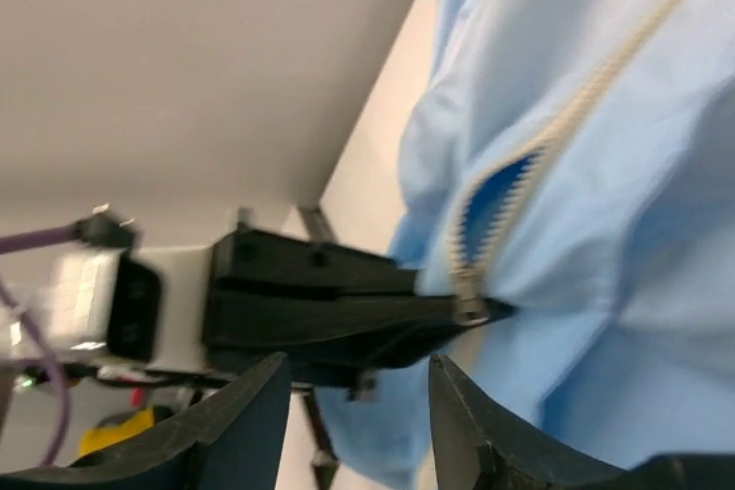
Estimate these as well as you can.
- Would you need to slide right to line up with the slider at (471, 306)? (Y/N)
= Y
